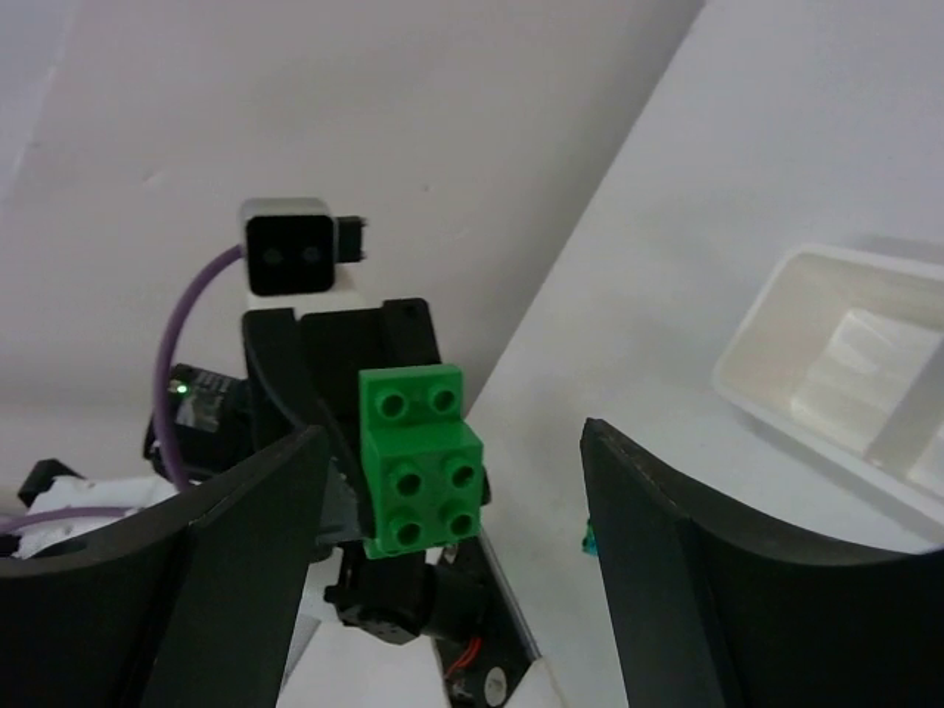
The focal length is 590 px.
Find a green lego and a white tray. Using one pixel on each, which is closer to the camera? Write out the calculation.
Green lego: at (421, 456), depth ≈ 16.1 cm
White tray: at (834, 357), depth ≈ 34.4 cm
Compare the depths: 16.1 < 34.4
Closer to the camera: green lego
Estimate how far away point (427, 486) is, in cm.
16.3
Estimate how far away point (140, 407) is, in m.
0.694
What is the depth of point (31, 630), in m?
0.052
